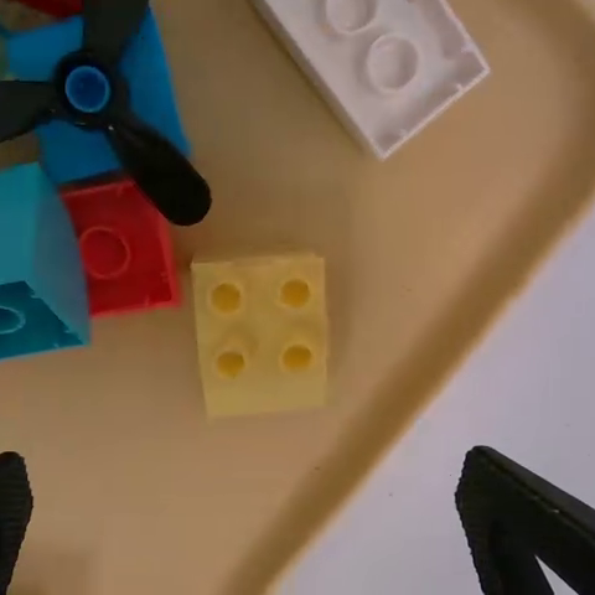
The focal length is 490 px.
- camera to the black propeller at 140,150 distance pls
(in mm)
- ~104 mm
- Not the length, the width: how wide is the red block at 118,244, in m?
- ~0.023 m
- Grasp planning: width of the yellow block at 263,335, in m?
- ~0.033 m
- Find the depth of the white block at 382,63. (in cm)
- ~11.4 cm
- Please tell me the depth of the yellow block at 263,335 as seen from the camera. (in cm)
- ~12.2 cm
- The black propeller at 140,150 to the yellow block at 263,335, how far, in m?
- ~0.052 m
